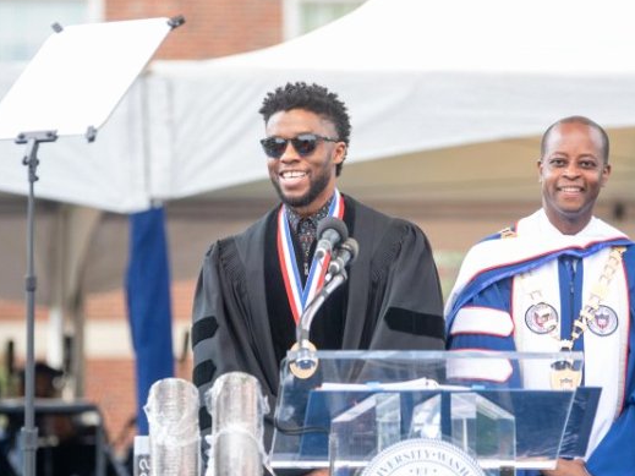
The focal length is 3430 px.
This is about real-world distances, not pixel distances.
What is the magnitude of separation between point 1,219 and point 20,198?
45 centimetres

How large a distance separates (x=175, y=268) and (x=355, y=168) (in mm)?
3203

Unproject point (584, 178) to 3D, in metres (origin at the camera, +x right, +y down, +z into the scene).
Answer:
(0.76, -0.17, 9.72)

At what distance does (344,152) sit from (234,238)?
51 centimetres

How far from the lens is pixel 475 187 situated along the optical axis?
63.1 feet

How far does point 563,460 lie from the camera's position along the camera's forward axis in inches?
365

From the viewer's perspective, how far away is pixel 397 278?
9.44 metres

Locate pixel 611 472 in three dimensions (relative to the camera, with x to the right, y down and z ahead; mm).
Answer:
(794, 635, 9261)

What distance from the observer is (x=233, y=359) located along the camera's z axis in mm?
9385

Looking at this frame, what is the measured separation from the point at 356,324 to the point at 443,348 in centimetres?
30

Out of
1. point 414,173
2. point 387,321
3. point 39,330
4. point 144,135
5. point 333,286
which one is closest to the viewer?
point 333,286

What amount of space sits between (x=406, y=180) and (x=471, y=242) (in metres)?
1.88

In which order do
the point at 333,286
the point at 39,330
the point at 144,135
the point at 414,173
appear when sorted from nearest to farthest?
1. the point at 333,286
2. the point at 144,135
3. the point at 414,173
4. the point at 39,330

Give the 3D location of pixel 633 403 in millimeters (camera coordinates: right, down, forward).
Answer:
(879, 460, 9530)

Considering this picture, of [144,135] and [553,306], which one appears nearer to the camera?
[553,306]

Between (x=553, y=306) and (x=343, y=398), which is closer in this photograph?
(x=343, y=398)

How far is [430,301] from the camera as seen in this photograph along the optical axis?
9.39 m

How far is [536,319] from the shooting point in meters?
9.70

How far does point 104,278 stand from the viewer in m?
21.2

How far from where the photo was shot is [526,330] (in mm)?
9709

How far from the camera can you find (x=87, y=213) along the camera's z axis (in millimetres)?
19063

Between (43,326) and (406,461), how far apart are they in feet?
89.1

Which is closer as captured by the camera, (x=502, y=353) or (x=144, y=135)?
(x=502, y=353)
